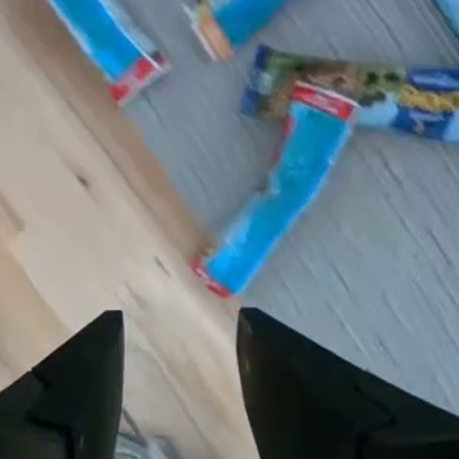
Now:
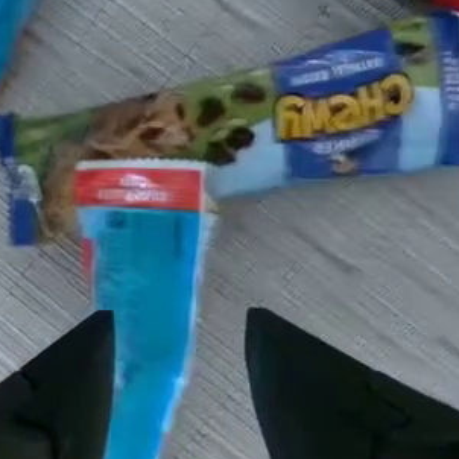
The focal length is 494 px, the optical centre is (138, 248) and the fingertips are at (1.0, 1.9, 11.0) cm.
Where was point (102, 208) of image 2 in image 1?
[305, 105]
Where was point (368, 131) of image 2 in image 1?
[437, 115]
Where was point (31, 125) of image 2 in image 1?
[280, 55]
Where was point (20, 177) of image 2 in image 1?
[260, 79]
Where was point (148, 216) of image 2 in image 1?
[323, 118]
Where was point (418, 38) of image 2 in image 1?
out of view
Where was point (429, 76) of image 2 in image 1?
out of view
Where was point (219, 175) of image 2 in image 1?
[361, 111]
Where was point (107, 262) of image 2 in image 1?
[296, 131]
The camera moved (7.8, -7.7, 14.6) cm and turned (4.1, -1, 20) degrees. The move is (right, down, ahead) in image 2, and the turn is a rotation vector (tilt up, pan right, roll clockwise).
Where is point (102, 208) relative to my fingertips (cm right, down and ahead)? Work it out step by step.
Match in image 1: (305, 105)
Lens distortion: small
Corrected for the turn = (305, 105) rotated by (-4.1, 1, -20) degrees = (259, 93)
Disparity in x = 259 - 102 = 157 px
Pixels from centre = 259 - 138 = 121 px
Depth = (focal length · move right - pixels from centre · move ahead) / disparity = (494 · 7.8 - 121 · 14.6) / 157 = (3853.2 - 1766.6) / 157 = 2086.6 / 157 = 13.3 cm
Right of the camera = (x - centre x) · depth / focal length = (102 - 138) · 13.3 / 494 = -1.0 cm
Down from the camera = (y - centre y) · depth / focal length = (208 - 248) · 13.3 / 494 = -1.1 cm
Offset = (right, down, depth) - fingertips = (-1.0, -1.1, 13.3) - (1.0, 1.9, 11.0) = (-2.0, -3.0, 2.3) cm
Would the fingertips close on that exact spot? no
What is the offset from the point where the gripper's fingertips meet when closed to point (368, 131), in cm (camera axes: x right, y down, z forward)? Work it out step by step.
Match in image 1: (437, 115)
Lens distortion: small
Corrected for the turn = (437, 115) rotated by (-4.1, 1, -20) degrees = (385, 57)
Disparity in y = 57 - 131 = -74 px
Pixels from centre = 57 - 248 = -191 px
Depth = (focal length · move down - pixels from centre · move ahead) / disparity = (494 · (-7.7) - (-191) · 14.6) / (-74) = (-3803.8 - (-2788.6)) / (-74) = -1015.2 / (-74) = 13.7 cm
Right of the camera = (x - centre x) · depth / focal length = (368 - 138) · 13.7 / 494 = 6.4 cm
Down from the camera = (y - centre y) · depth / focal length = (131 - 248) · 13.7 / 494 = -3.2 cm
Offset = (right, down, depth) - fingertips = (6.4, -3.2, 13.7) - (1.0, 1.9, 11.0) = (5.4, -5.1, 2.7) cm
Would the fingertips close on that exact spot? no
